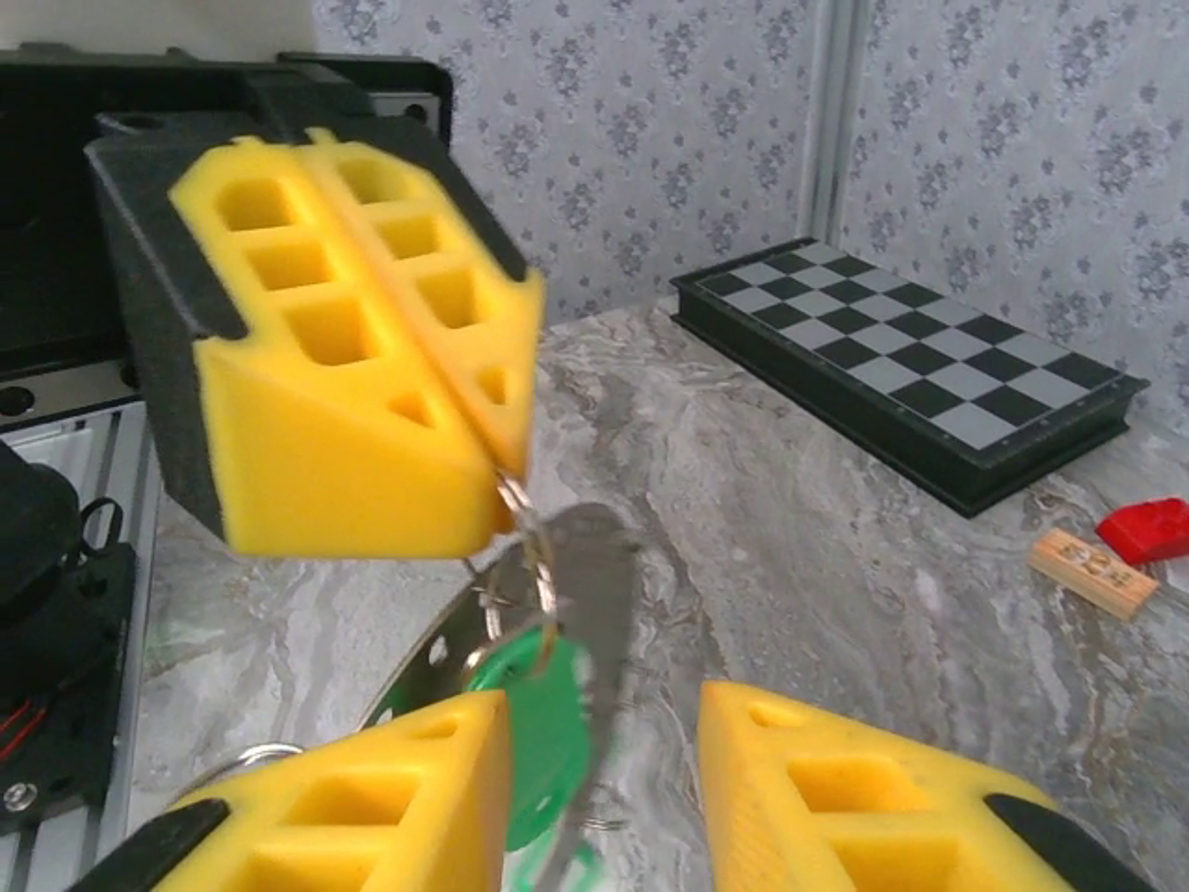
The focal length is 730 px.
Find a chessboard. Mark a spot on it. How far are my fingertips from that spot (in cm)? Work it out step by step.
Where the fingertips would meet: pixel (605, 721), depth ≈ 9.3 cm
Chessboard: pixel (963, 400), depth ≈ 51.8 cm
Forward = object depth − fingertip depth = 51.8 − 9.3 = 42.5 cm
Right of the fingertips ≈ 26.2 cm
Down from the fingertips ≈ -6.9 cm
Distance = √(forward² + right² + down²) = √(42.5² + 26.2² + (-6.9)²) = 50.4 cm
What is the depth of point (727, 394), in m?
0.619
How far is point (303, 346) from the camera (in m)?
0.093
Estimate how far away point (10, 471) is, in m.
0.359
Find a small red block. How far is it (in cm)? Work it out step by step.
Pixel: (1149, 530)
Edge pixels: (1139, 503), (1151, 562)
Size in pixels = √((1151 − 1139)² + (562 − 503)²) = 60 px
Actual size ≈ 3.7 cm
Depth = focal length × actual size / size in pixels = 730 × 3.7 / 60 = 45.0 cm
